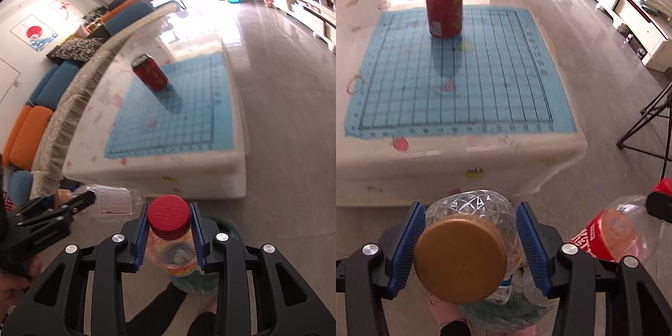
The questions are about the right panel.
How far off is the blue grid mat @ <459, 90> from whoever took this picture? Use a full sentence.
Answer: The range from the camera to the blue grid mat @ <459, 90> is 12.2 inches.
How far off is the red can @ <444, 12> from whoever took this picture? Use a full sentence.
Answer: The range from the camera to the red can @ <444, 12> is 11.0 inches.
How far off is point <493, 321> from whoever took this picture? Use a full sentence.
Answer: The range from the camera to point <493, 321> is 14.4 inches.
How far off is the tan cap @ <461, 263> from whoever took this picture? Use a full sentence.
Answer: The range from the camera to the tan cap @ <461, 263> is 3.0 inches.
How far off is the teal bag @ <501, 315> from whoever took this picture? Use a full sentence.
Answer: The range from the camera to the teal bag @ <501, 315> is 15.7 inches.
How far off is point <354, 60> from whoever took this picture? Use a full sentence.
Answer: The range from the camera to point <354, 60> is 11.8 inches.
